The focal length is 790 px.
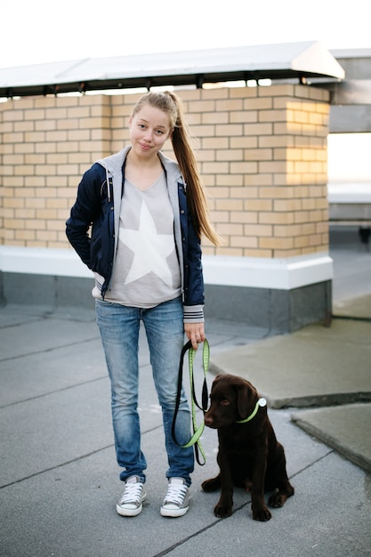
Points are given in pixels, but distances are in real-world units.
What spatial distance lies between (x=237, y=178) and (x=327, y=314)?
5.38 feet

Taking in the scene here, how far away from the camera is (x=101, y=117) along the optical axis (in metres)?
8.27

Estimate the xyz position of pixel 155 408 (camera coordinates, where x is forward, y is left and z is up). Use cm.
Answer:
(535, 20, -88)

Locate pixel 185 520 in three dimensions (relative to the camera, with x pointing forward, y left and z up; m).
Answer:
(3.69, 0.00, -1.12)

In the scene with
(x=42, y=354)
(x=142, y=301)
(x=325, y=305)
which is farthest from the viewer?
(x=325, y=305)

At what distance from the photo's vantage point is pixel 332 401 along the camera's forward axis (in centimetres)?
539

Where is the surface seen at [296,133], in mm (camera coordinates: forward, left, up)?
(7590, -1065, 1384)

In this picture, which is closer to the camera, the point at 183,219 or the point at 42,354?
the point at 183,219

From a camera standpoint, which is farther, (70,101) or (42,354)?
(70,101)

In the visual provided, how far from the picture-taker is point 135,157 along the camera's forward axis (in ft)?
12.1

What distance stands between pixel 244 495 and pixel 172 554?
2.32 feet

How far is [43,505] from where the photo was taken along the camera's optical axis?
12.5ft

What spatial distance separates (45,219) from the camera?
8758 mm

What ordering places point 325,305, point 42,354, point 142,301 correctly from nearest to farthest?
point 142,301 < point 42,354 < point 325,305

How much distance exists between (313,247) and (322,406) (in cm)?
288

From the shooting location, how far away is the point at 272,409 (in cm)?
528

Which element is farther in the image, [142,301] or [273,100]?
[273,100]

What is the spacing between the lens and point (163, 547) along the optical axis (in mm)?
3404

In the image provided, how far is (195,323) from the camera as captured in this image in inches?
148

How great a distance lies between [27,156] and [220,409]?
232 inches

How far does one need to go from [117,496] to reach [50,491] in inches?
13.6

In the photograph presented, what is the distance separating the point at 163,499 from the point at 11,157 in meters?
5.87

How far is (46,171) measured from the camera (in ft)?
28.5
